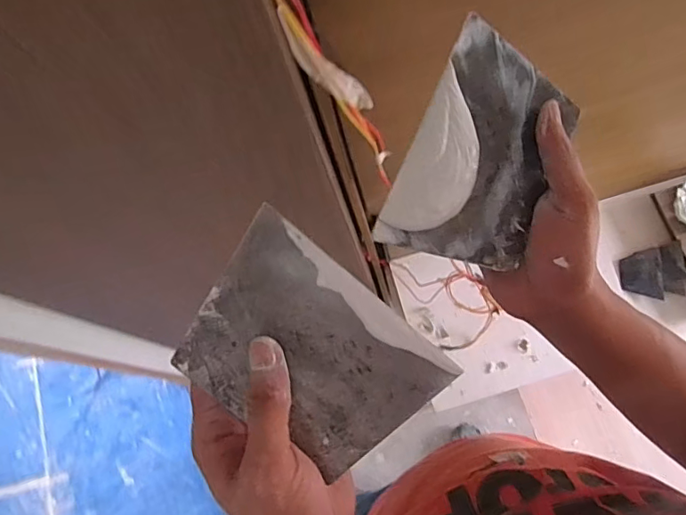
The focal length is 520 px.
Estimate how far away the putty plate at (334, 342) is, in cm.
29.1
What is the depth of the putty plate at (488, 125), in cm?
31.8
